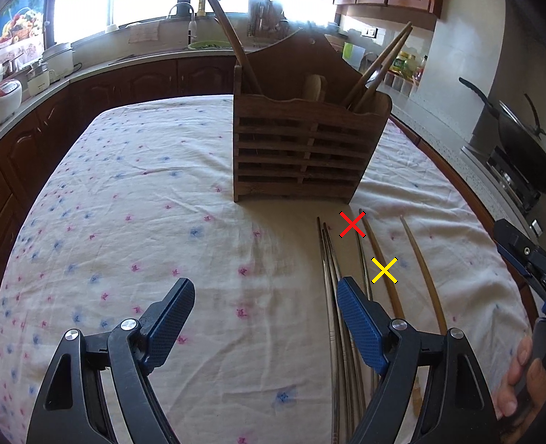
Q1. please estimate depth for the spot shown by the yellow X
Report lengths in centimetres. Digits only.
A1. 20.0

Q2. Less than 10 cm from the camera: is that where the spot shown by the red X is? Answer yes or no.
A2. no

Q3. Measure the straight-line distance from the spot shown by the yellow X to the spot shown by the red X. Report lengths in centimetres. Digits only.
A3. 6.4

